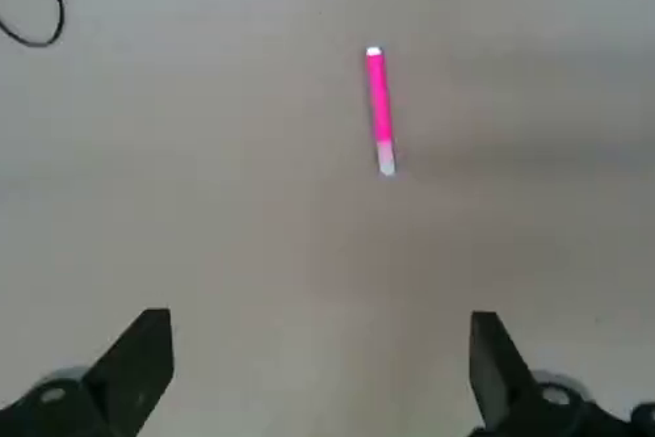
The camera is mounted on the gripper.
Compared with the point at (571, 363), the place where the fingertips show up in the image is higher.
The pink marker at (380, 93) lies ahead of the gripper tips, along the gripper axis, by 37.7cm.
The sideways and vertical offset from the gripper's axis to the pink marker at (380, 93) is 3.1cm to the right and 6.5cm up.
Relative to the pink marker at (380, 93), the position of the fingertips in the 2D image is lower.
